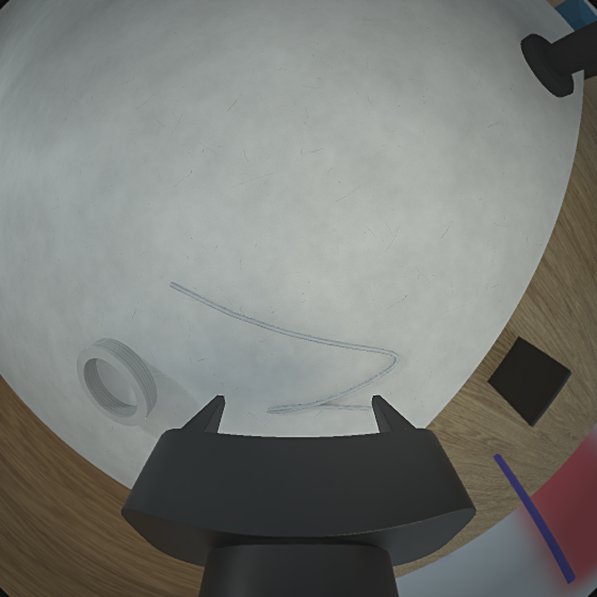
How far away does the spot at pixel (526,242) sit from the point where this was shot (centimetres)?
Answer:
18.3 centimetres
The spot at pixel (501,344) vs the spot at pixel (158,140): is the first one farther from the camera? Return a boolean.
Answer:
true
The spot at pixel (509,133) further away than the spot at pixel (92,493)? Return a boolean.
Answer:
false
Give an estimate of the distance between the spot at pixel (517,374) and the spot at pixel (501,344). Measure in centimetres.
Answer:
19.3 centimetres
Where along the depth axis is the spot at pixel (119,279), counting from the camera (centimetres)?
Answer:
20.1 centimetres
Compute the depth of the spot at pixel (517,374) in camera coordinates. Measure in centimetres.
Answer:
96.0 centimetres
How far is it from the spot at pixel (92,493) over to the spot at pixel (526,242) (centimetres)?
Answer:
92.6 centimetres
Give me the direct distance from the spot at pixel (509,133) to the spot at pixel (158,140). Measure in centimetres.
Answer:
32.3 centimetres
